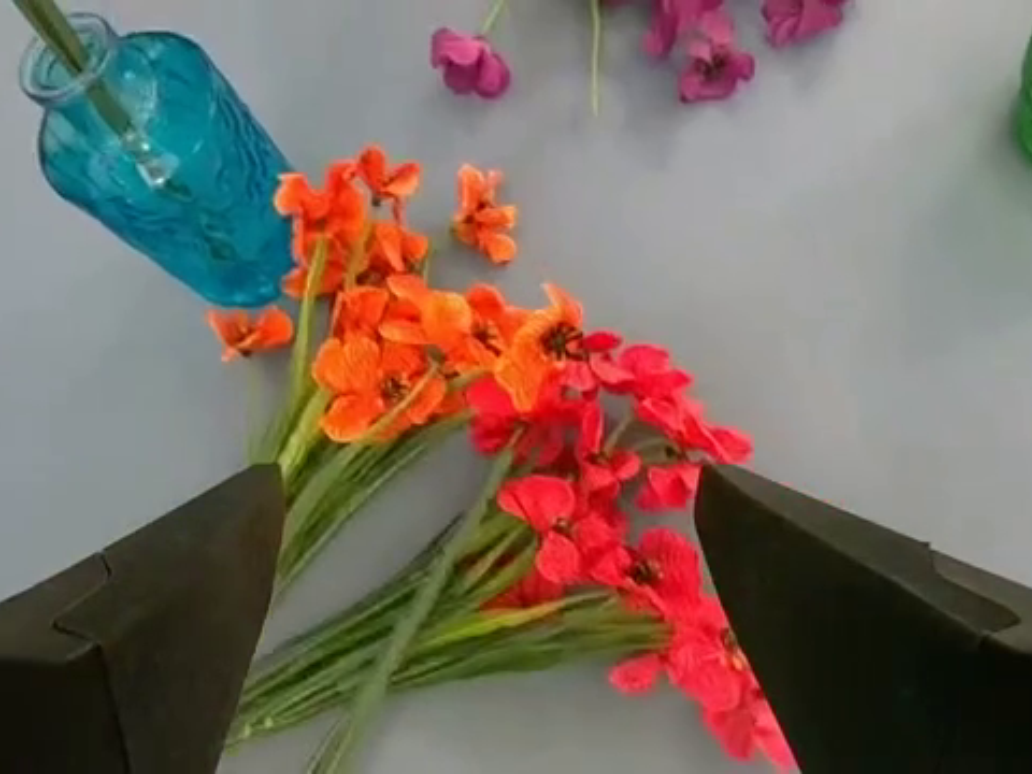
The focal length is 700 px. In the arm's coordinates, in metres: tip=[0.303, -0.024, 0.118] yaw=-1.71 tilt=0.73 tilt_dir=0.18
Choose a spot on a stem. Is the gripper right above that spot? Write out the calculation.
Stem: at (342, 742)
Where the gripper would land: (572, 553)
Offset right in the image ≈ -0.074 m
Offset up in the image ≈ -0.054 m
Image right, in the arm's axes = (cos(yaw), sin(yaw)) = (cos(-1.71), sin(-1.71)) = (-0.139, -0.990)
Image up, in the arm's axes = (-sin(yaw), cos(yaw)) = (0.990, -0.139)
Move = offset right * image right + offset up * image up = -0.074 * (-0.139, -0.990) + (-0.054) * (0.990, -0.139) = (-0.043, 0.081) m
New position = tip + move = (0.303, -0.024) + (-0.043, 0.081) = (0.260, 0.057) m
Length of the move = sqrt((-0.043)^2 + 0.081^2) = 0.092 m
Lined up (within 0.02 m)? 0.092 >= 0.02, so no
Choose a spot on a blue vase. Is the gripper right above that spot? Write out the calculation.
Blue vase: at (160, 158)
Where the gripper would land: (572, 553)
Offset right in the image ≈ -0.107 m
Offset up in the image ≈ 0.109 m
Image right, in the arm's axes = (cos(yaw), sin(yaw)) = (cos(-1.71), sin(-1.71)) = (-0.139, -0.990)
Image up, in the arm's axes = (-sin(yaw), cos(yaw)) = (0.990, -0.139)
Move = offset right * image right + offset up * image up = -0.107 * (-0.139, -0.990) + 0.109 * (0.990, -0.139) = (0.123, 0.091) m
New position = tip + move = (0.303, -0.024) + (0.123, 0.091) = (0.426, 0.067) m
Length of the move = sqrt(0.123^2 + 0.091^2) = 0.153 m
Lined up (within 0.02 m)? 0.153 >= 0.02, so no
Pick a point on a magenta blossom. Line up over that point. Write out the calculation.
Magenta blossom: at (467, 61)
Where the gripper would land: (572, 553)
Offset right in the image ≈ -0.029 m
Offset up in the image ≈ 0.182 m
Image right, in the arm's axes = (cos(yaw), sin(yaw)) = (cos(-1.71), sin(-1.71)) = (-0.139, -0.990)
Image up, in the arm's axes = (-sin(yaw), cos(yaw)) = (0.990, -0.139)
Move = offset right * image right + offset up * image up = -0.029 * (-0.139, -0.990) + 0.182 * (0.990, -0.139) = (0.184, 0.003) m
New position = tip + move = (0.303, -0.024) + (0.184, 0.003) = (0.487, -0.021) m
Length of the move = sqrt(0.184^2 + 0.003^2) = 0.184 m
Already lined up (within 0.02 m)? 0.184 >= 0.02, so no
